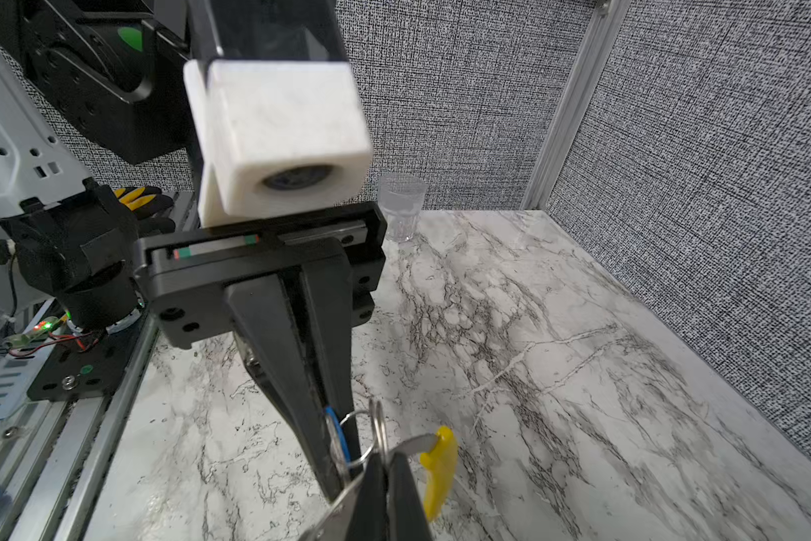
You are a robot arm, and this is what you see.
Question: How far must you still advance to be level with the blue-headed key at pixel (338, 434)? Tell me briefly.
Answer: 21mm.

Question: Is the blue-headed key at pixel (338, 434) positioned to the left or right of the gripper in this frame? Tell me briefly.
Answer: Hmm, left.

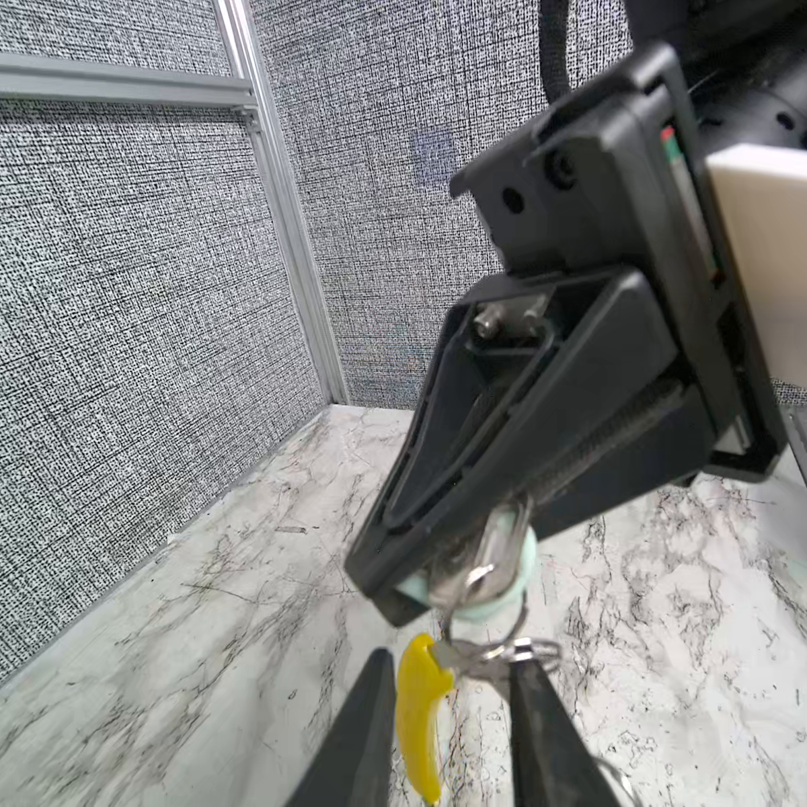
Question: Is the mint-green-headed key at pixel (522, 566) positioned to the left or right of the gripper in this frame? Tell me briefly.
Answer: Hmm, right.

